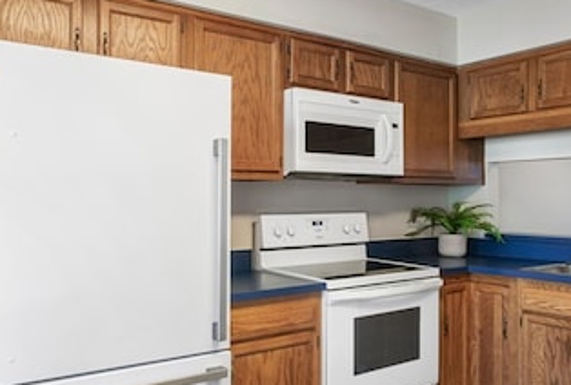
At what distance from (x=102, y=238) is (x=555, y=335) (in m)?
2.24

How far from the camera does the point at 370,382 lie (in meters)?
2.63

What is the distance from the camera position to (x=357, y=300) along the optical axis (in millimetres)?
2595

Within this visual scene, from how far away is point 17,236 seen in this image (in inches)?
64.7

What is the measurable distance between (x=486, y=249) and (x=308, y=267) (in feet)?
4.82

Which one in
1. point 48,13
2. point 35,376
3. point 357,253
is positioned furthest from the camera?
point 357,253

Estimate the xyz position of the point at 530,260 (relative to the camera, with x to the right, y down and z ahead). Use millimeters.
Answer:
(1526, 426, 3435)

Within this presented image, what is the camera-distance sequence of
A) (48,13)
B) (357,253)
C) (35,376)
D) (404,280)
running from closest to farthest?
1. (35,376)
2. (48,13)
3. (404,280)
4. (357,253)

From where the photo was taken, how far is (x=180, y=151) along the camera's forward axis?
1.94 meters

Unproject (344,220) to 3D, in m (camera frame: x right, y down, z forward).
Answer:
(0.35, 0.17, 3.27)

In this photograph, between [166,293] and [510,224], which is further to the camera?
[510,224]

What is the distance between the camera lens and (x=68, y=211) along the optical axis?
172cm

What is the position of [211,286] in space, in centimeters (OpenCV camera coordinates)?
(-26, 34, 199)

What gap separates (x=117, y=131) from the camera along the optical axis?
5.94 feet

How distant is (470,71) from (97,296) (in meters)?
2.79

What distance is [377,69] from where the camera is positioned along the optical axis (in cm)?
323

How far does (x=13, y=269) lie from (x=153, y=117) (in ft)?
2.09

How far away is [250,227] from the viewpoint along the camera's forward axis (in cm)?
301

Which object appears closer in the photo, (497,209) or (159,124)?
(159,124)

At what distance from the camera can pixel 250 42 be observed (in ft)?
9.00

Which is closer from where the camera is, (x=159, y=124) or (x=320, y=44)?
(x=159, y=124)

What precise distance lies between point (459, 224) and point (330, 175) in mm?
1108

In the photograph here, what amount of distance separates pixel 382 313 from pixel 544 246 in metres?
1.36
